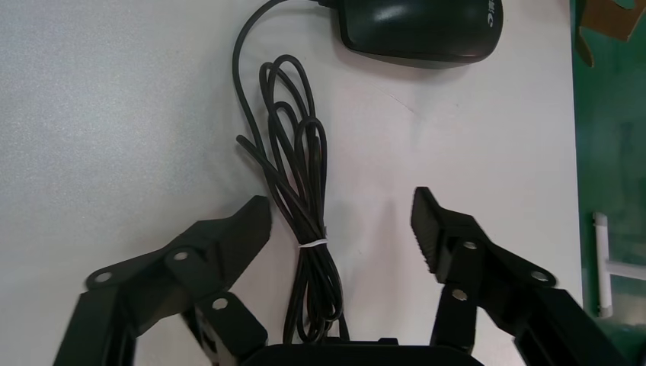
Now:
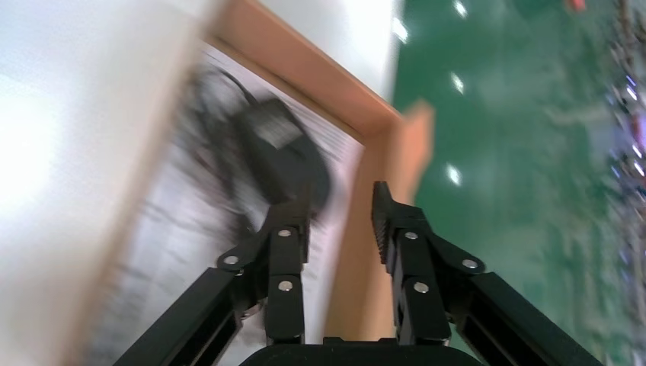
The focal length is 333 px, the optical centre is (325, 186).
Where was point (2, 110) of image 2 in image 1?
out of view
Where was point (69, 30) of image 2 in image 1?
out of view
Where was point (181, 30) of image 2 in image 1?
out of view
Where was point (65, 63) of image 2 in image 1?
out of view
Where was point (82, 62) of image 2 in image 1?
out of view
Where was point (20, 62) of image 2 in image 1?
out of view
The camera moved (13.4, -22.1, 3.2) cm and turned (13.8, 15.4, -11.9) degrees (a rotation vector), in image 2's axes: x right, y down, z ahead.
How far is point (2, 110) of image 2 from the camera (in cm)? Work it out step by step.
In image 1: out of view, so can't triangulate
Depth by eye ≈ 20.2 cm
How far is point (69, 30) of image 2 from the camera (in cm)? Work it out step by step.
In image 1: out of view, so can't triangulate
Depth by eye ≈ 22.8 cm
